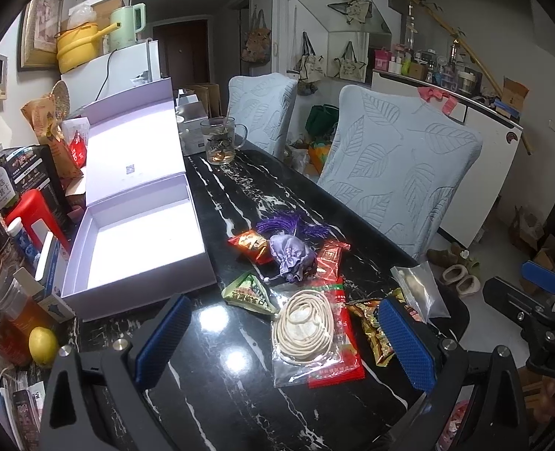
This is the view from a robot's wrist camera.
camera depth of the spot at pixel (396, 234) (cm) = 53.7
farther item, the spot at pixel (262, 177) vs the spot at pixel (194, 363) = spot at pixel (262, 177)
distance from camera to the spot at pixel (258, 338) (cm) = 22.8
depth offset the spot at pixel (434, 65) relative to the spot at pixel (352, 284) (cm) = 72.5
estimated 3D distance, the spot at pixel (194, 363) to the spot at pixel (262, 177) (cm) = 39.3
distance from camera to the spot at pixel (205, 130) (cm) = 48.6
